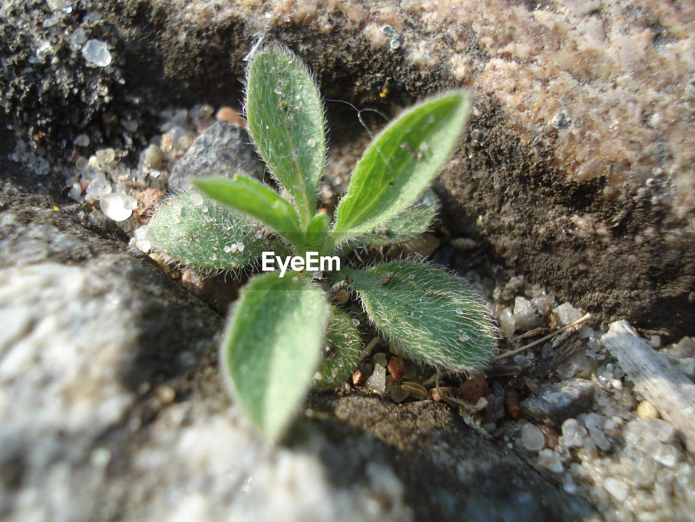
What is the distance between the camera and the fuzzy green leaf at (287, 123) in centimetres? ~4.8 centimetres
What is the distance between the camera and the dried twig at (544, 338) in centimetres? ~4.8 centimetres
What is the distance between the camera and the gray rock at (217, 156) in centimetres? ~5.2 centimetres
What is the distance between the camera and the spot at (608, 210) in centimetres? ~4.3 centimetres
